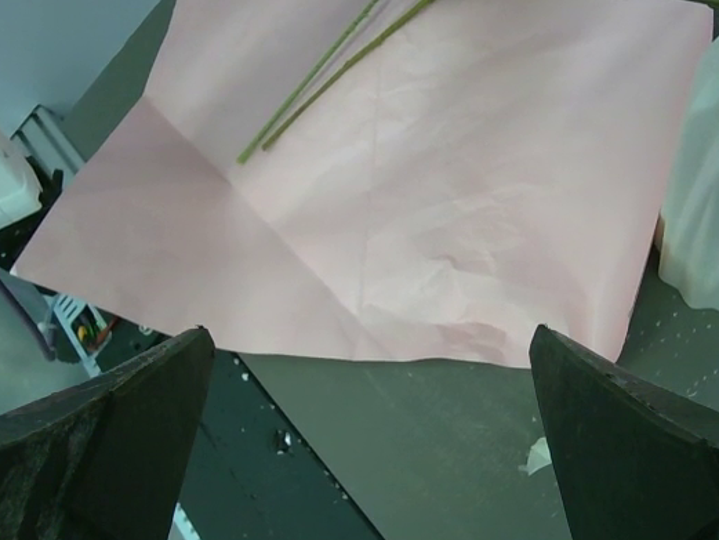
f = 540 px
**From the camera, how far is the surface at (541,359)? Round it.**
14 cm

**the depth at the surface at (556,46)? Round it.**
42 cm

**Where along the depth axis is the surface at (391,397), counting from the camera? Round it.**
41 cm

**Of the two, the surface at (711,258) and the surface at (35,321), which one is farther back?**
The surface at (35,321)

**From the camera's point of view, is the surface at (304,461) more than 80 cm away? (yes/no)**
No

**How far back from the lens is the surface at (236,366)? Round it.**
47 cm

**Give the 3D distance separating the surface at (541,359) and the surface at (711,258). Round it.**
16 cm

